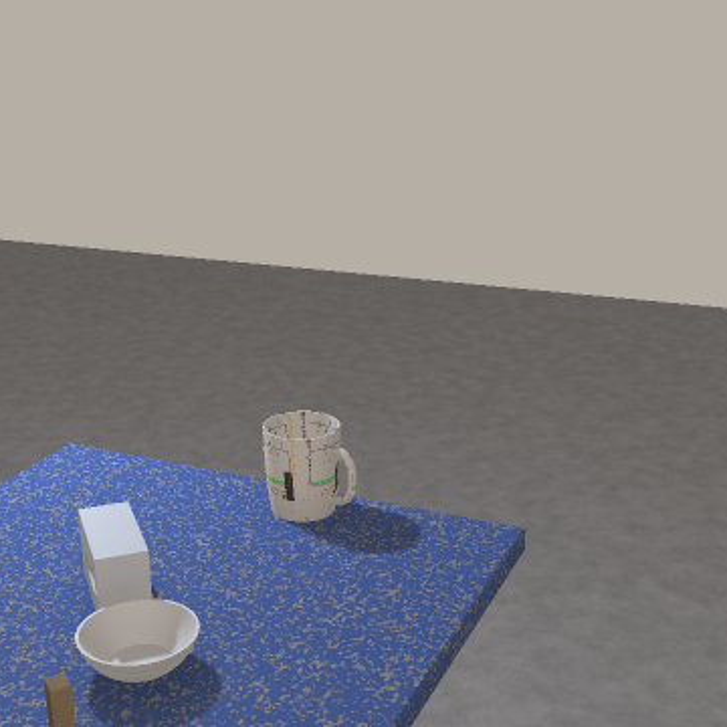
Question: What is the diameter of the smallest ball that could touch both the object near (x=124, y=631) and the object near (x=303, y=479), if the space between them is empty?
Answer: 0.257 m

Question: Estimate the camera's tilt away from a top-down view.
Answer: 71 degrees

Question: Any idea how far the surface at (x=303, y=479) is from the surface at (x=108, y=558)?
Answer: 0.282 m

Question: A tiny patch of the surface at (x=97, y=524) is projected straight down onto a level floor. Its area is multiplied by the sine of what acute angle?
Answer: 90 degrees

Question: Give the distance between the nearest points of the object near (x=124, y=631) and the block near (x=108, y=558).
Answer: 0.022 m

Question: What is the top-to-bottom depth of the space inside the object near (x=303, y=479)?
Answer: 0.103 m

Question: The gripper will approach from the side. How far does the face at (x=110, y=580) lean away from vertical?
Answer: 0 degrees

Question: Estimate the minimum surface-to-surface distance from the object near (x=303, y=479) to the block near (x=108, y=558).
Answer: 0.181 m

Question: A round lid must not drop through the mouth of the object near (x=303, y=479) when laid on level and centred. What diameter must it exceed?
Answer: 0.087 m

